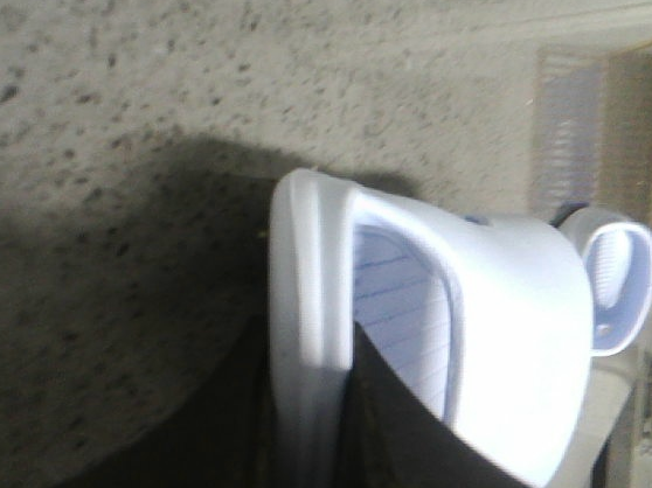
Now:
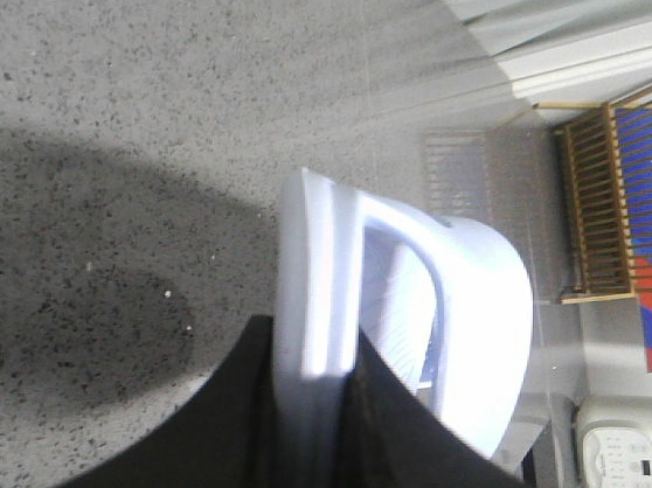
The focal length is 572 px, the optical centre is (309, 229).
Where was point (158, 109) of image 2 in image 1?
[424, 8]
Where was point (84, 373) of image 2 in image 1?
hidden
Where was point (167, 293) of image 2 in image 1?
hidden
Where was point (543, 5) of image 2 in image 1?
out of view
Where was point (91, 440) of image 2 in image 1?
hidden
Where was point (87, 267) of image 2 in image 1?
hidden
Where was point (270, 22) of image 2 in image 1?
out of view
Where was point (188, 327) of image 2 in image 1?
hidden
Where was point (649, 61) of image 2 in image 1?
out of view
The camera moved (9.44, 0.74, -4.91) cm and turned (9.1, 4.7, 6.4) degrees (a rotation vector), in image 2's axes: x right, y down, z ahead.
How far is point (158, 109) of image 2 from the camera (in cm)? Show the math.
Match in image 1: (424, 8)
Lens distortion: small
Without the rotation = (424, 8) rotated by (-9.1, -4.7, -6.4) degrees = (353, 101)
Shift in x = 353 − 158 = 195 px
Pixels from centre = 353 − 309 = 44 px
Depth = (focal length × move right − pixels from centre × move ahead) ÷ shift = (572 × 9.44 − 44 × (-4.91)) ÷ 195 = (5399.68 − (-216.04)) ÷ 195 = 5615.72 ÷ 195 = 28.8 cm
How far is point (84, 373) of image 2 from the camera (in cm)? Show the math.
Match in image 1: hidden, so can't triangulate
Depth ≈ 23.2 cm
